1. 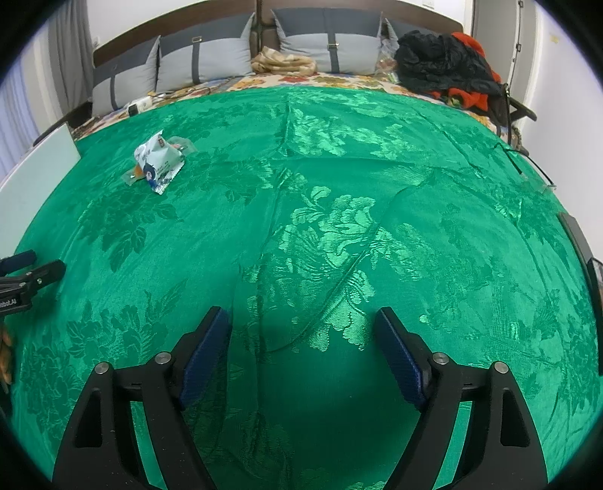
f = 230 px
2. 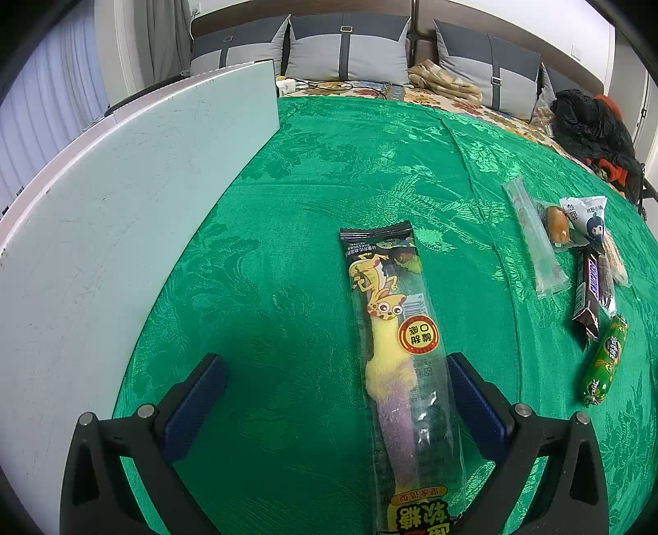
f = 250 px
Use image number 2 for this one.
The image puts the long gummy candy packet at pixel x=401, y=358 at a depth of 0.103 metres.
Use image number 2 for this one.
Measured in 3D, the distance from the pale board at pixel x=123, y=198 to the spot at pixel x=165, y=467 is 0.128 metres.
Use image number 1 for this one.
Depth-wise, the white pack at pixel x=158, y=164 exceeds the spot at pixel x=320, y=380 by 0.084 metres.
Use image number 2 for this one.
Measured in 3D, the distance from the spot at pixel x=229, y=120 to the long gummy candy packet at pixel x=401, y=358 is 0.218 metres.
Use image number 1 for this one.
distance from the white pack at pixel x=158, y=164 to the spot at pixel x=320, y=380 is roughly 0.224 metres
